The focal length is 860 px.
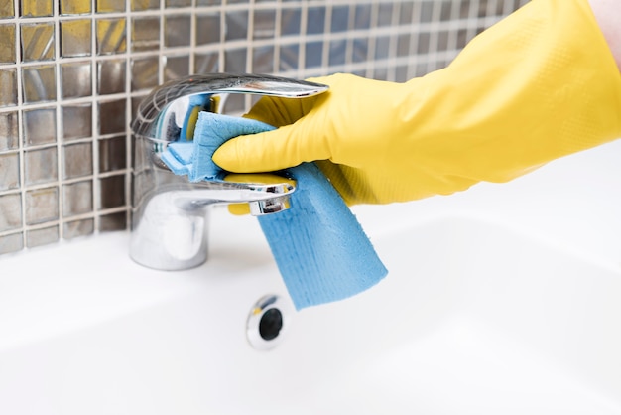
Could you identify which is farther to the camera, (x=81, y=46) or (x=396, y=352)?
(x=396, y=352)

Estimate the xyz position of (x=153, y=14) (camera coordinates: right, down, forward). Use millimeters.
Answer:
(-123, -151, 669)

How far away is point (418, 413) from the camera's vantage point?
27.8 inches

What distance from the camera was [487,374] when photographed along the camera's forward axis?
76 centimetres

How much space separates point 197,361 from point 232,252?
102mm

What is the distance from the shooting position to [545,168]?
96 centimetres

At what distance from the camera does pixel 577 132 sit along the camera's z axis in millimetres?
518

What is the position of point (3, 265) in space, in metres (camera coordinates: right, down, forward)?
(-0.23, 0.04, 0.65)

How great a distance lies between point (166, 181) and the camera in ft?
2.07

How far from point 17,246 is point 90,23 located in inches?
7.1

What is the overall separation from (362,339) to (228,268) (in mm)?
150

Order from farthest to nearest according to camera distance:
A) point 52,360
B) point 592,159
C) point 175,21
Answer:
point 592,159 > point 175,21 > point 52,360

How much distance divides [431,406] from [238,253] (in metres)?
0.21

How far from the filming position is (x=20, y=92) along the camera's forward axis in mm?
614

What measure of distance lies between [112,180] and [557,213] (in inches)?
16.9

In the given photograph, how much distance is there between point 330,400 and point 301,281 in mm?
147

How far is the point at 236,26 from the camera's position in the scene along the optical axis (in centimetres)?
73

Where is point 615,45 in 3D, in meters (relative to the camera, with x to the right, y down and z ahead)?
(0.18, -0.10, 0.51)

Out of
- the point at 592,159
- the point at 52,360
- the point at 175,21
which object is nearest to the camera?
the point at 52,360

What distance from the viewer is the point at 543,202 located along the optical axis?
34.2 inches

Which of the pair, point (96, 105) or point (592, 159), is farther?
point (592, 159)

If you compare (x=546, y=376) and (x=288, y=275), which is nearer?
(x=288, y=275)

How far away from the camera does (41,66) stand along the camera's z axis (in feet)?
2.03
